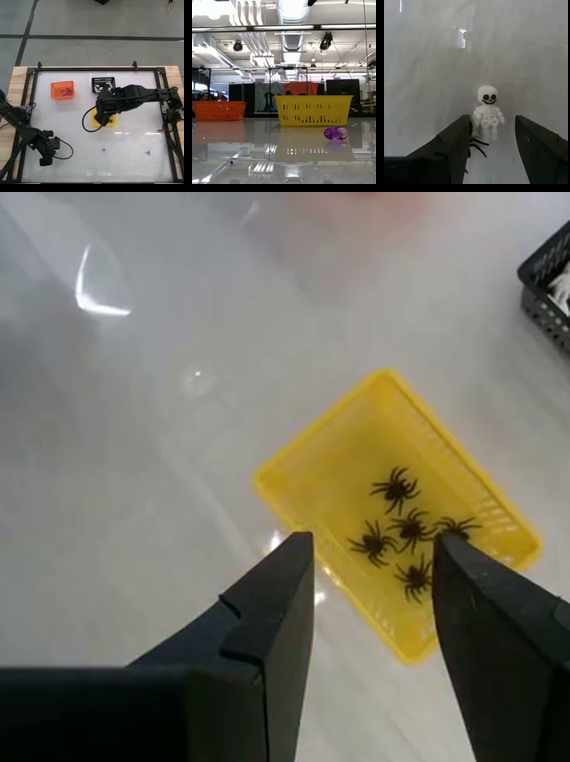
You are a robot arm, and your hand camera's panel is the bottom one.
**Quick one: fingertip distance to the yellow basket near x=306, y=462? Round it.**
26 cm

